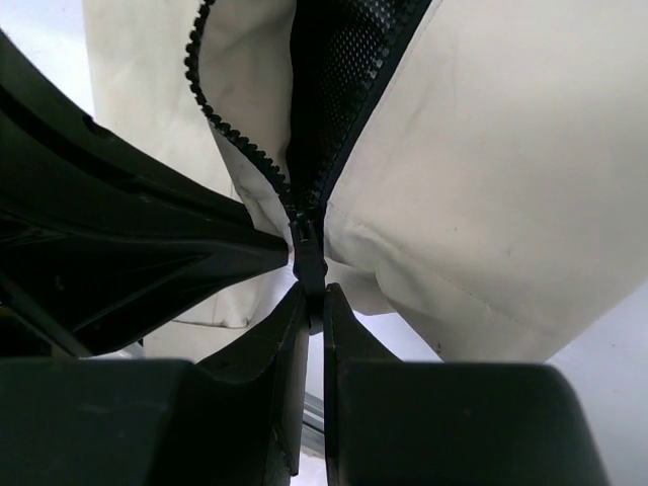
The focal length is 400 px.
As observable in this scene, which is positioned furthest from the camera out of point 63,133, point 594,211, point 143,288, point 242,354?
point 594,211

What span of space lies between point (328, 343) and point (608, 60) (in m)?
0.159

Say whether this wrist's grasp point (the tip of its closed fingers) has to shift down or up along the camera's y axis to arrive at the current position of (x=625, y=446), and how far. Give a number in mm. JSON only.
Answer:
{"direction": "down", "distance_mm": 108}

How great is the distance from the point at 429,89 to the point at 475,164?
0.041m

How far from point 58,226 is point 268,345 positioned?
5.9 centimetres

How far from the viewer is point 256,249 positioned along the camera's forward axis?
6.21 inches

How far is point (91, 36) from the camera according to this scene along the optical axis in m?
0.257

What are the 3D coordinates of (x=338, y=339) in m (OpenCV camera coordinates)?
(0.002, 0.023, 0.088)

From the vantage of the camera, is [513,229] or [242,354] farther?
[513,229]

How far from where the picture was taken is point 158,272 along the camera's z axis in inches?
5.44

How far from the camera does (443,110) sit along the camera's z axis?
0.580 ft

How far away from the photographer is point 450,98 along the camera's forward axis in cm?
17.5

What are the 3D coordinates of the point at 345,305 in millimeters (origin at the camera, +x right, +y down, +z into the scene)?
(5, 20, 115)

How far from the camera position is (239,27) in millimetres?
144

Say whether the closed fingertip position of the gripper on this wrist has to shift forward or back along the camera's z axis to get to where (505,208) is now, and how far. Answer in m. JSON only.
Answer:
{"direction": "forward", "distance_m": 0.036}

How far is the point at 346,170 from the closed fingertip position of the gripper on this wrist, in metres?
0.054

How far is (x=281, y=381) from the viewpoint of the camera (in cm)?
6.6

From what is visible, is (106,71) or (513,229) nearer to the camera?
(513,229)

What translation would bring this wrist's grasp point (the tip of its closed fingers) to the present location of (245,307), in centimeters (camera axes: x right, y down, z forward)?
(-4.8, 2.6, 10.3)

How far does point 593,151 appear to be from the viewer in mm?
166

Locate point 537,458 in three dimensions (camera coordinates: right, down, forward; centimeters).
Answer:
(1.5, 1.6, 2.8)

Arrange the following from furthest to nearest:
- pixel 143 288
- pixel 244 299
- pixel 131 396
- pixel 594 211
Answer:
1. pixel 244 299
2. pixel 594 211
3. pixel 143 288
4. pixel 131 396

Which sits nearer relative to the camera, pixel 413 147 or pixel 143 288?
pixel 143 288

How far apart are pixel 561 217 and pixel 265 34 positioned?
151mm

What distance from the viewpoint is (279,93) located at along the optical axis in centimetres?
16.8

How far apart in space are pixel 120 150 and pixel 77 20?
204 millimetres
